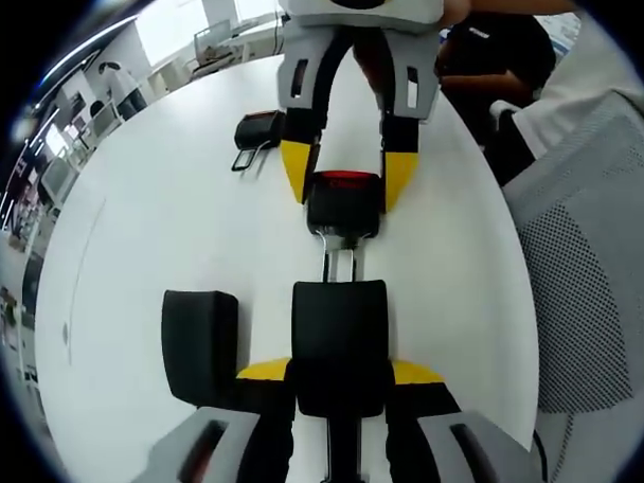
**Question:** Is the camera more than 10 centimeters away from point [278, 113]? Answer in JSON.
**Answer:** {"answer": true}

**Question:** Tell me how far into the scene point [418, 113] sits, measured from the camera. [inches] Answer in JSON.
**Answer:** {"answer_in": 4.4}

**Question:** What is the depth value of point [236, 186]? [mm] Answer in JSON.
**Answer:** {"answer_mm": 195}

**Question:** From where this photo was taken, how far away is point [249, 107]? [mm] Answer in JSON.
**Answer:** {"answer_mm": 268}

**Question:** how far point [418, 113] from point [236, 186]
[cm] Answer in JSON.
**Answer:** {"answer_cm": 16.3}

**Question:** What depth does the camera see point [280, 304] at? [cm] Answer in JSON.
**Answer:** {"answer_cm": 14.3}

